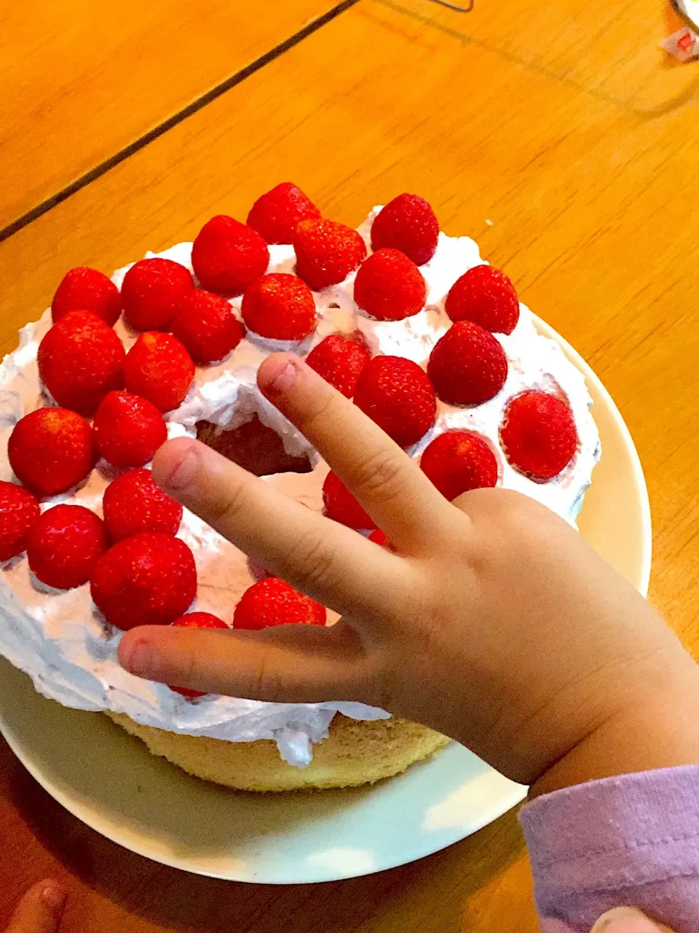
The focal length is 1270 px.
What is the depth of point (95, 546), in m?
0.370
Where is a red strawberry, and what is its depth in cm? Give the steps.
Position in the image: (145, 580)
Edge pixels: (93, 600), (193, 563)
Size in the image = √((193 - 93)² + (600 - 563)²) = 107 px
Actual size ≈ 3.0 cm
Depth = focal length × actual size / size in the image = 1270 × 3.0 / 107 = 35.6 cm
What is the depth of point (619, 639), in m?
0.301
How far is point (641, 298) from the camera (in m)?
0.507
